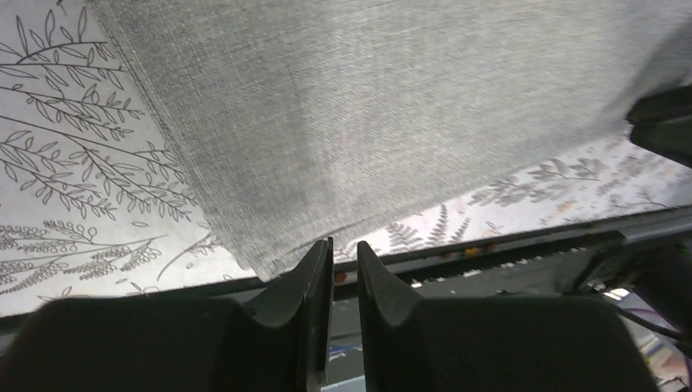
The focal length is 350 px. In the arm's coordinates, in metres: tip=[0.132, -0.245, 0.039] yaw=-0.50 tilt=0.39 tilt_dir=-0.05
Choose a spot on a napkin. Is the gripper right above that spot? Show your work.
Napkin: at (367, 123)
Where the gripper would land: (321, 200)
Gap right in the image ≈ 0.022 m
Gap up in the image ≈ 0.037 m
Image right, in the arm's axes = (cos(yaw), sin(yaw)) = (cos(-0.50), sin(-0.50)) = (0.878, -0.479)
Image up, in the arm's axes = (-sin(yaw), cos(yaw)) = (0.479, 0.878)
Move = gap right × image right + gap up × image up = 0.022 × (0.878, -0.479) + 0.037 × (0.479, 0.878) = (0.037, 0.022) m
New position = tip + move = (0.132, -0.245) + (0.037, 0.022) = (0.169, -0.223) m
Length of the move = √(0.037² + 0.022²) = 0.043 m
Lined up (within 0.02 m)? 0.043 ≥ 0.02, so no
